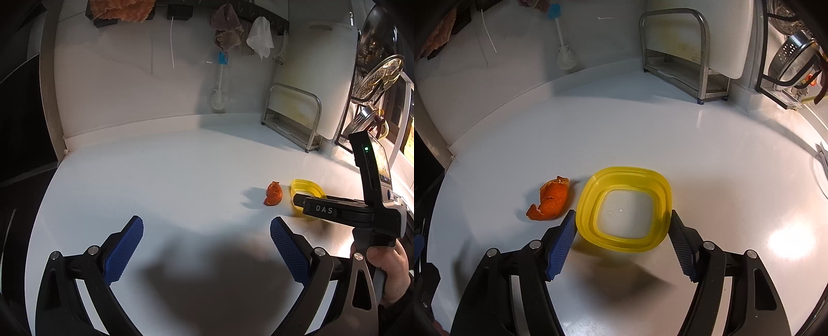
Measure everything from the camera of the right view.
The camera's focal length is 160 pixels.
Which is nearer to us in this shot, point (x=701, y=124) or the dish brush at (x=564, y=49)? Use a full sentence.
Of the two, point (x=701, y=124) and the dish brush at (x=564, y=49), the one nearest the camera is point (x=701, y=124).
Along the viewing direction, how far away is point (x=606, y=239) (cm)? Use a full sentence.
The depth of point (x=606, y=239) is 11.9 centimetres.
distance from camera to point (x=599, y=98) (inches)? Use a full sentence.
In camera coordinates, point (x=599, y=98) has a depth of 11.0 inches.
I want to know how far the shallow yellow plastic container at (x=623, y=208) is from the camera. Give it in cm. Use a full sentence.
The shallow yellow plastic container at (x=623, y=208) sits 13.5 centimetres from the camera.
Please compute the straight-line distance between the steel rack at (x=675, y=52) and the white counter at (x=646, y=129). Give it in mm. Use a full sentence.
The direct distance between the steel rack at (x=675, y=52) and the white counter at (x=646, y=129) works out to 189 millimetres.
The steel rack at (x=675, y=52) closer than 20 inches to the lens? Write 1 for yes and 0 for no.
1
